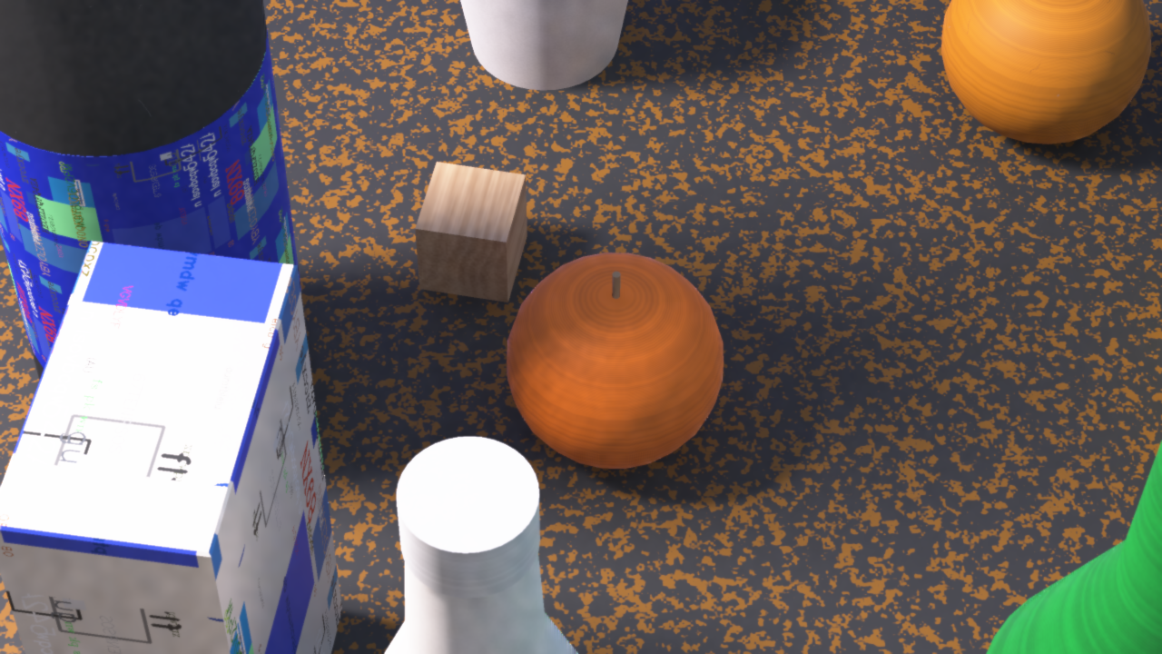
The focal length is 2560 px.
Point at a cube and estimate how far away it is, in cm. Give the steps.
Position in the image: (471, 232)
Endpoints: (461, 294), (480, 168)
Apparent size = sqrt((480 - 461)^2 + (294 - 168)^2) = 127 px
Real size: about 4.3 cm
Depth = focal length * real size / apparent size = 2560 * 4.3 / 127 = 86.7 cm
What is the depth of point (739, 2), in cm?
96.8
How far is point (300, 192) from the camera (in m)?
0.906
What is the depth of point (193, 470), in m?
0.625
